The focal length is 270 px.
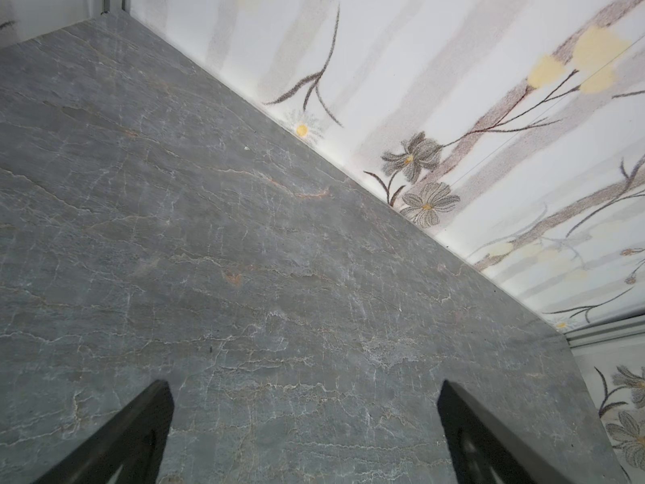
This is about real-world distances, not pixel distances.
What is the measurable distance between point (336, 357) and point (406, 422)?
0.348 ft

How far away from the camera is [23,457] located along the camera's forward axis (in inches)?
5.56

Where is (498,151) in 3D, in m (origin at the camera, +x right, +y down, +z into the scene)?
(0.294, -0.142, 0.475)

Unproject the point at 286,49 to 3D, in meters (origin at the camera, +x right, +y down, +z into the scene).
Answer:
(-0.055, -0.267, 0.397)

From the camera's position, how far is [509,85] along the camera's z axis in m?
0.407

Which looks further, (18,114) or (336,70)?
(336,70)

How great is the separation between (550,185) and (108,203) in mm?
659

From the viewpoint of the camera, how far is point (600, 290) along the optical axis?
66.8 centimetres

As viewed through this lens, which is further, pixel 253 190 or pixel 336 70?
pixel 336 70

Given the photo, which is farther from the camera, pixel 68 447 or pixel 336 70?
pixel 336 70

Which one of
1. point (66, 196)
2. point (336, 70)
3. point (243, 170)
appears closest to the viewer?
point (66, 196)

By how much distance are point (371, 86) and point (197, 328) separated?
39.8cm

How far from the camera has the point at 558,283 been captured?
0.667m

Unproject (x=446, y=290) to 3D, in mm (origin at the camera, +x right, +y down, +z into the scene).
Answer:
(215, 79, 492)

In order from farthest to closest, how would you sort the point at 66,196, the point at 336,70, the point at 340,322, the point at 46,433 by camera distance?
1. the point at 336,70
2. the point at 340,322
3. the point at 66,196
4. the point at 46,433

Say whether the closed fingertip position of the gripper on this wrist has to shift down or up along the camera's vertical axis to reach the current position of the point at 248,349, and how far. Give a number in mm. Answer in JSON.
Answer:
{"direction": "down", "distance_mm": 41}

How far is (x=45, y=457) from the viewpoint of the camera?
0.479 feet

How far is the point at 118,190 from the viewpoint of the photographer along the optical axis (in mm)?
237

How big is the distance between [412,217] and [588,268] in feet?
1.328

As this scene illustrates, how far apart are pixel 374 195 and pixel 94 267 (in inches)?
18.22

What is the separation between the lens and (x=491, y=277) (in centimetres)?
67.4

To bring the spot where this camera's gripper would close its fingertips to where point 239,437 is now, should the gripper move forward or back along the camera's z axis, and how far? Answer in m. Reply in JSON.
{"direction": "forward", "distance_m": 0.113}

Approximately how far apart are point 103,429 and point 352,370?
0.261 m

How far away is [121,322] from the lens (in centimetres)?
19.4

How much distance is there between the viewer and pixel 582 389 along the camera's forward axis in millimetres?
630

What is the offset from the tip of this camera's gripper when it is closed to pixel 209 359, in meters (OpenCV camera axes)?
(-0.088, 0.041, 0.125)

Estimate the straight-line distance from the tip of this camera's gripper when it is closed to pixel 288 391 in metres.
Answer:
0.172
